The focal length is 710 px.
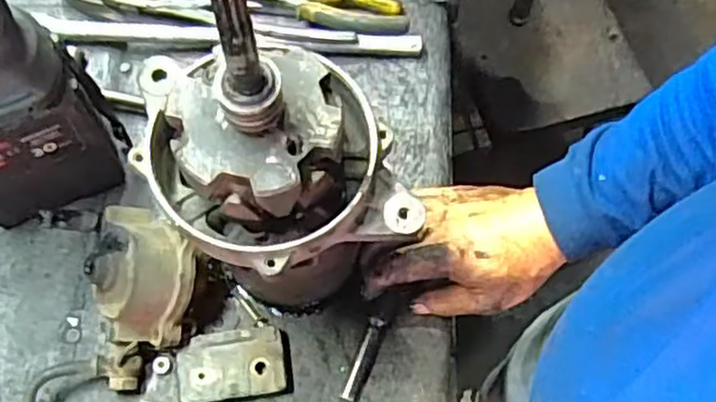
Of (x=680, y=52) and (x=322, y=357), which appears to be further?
(x=680, y=52)

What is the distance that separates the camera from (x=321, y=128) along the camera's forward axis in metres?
0.372

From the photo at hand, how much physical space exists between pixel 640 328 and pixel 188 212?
257mm

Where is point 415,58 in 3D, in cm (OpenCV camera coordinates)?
(5.1, -12.6, 62.7)

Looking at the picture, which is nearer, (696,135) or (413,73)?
(696,135)

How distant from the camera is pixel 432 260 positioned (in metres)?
0.489

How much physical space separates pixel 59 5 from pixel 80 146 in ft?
0.708

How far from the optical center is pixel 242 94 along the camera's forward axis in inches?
13.43

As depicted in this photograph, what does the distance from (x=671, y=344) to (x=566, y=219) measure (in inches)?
8.48

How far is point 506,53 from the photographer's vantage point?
1.049 m

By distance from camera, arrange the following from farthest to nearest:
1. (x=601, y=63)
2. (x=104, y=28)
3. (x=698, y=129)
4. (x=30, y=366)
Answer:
1. (x=601, y=63)
2. (x=104, y=28)
3. (x=30, y=366)
4. (x=698, y=129)

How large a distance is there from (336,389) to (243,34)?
311 millimetres

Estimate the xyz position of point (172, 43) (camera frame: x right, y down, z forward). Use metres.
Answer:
(-0.165, -0.140, 0.628)

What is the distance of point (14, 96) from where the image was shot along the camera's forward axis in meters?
0.438

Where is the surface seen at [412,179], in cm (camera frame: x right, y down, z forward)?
(4.5, -1.8, 58.6)

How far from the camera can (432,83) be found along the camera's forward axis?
2.034 feet

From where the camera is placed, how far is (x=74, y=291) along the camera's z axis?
0.549 metres

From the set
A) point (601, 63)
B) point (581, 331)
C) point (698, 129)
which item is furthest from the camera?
point (601, 63)

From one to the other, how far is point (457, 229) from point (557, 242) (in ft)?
0.228

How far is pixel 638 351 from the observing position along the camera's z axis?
0.289 m

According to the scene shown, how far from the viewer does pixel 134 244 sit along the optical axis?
1.568 ft

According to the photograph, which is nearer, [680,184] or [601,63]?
[680,184]

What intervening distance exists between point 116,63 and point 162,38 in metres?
0.049
